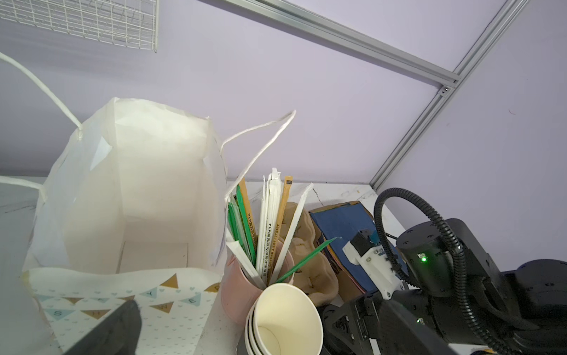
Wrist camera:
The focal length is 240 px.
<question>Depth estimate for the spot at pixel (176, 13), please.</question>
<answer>389 mm</answer>
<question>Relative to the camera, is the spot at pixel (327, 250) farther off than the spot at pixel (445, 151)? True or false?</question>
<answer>false</answer>
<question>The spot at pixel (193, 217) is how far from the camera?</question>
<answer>401 mm</answer>
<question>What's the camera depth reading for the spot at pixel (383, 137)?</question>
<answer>818 mm</answer>
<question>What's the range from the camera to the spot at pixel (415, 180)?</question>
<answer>852 mm</answer>
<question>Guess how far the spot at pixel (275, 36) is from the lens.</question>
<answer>479 mm</answer>
